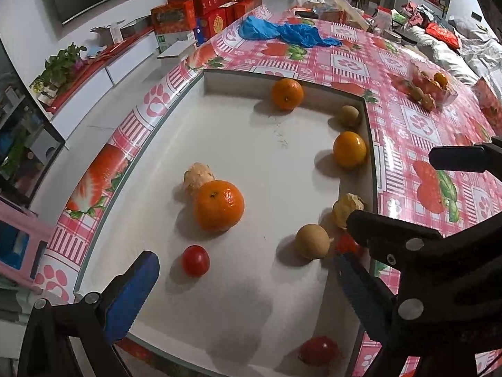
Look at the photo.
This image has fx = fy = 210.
If the picture were rotated 90 degrees clockwise, would the tan round fruit at column 312, row 242 appear above or below the small red tomato at column 195, row 258? Below
Between the large orange at column 218, row 210 and the tan round fruit at column 312, row 242, which would max() with key set to pixel x return, the tan round fruit at column 312, row 242 or the large orange at column 218, row 210? The tan round fruit
